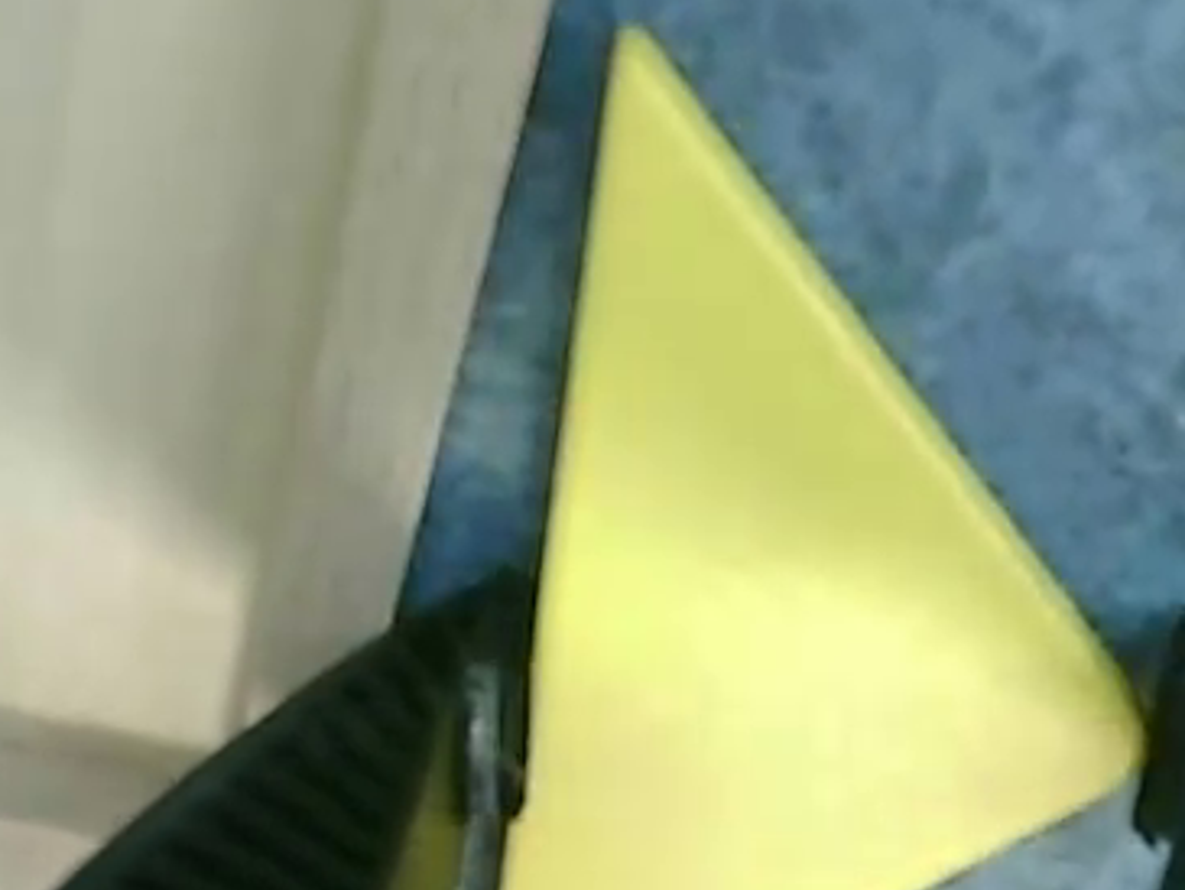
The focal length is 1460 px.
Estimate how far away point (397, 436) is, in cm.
10.2
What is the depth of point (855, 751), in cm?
11.4
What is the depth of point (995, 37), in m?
0.10
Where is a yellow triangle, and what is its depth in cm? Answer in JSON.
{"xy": [823, 690], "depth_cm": 11.2}
